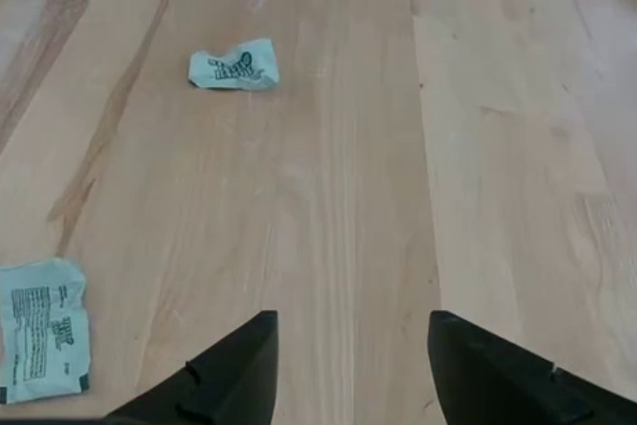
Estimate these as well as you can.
Q: Can u tell how long the pale green sachet at (40, 288) is
A: 2.3 in.
Q: Depth of the pale green sachet at (40, 288) from the viewer?
A: 7.5 in.
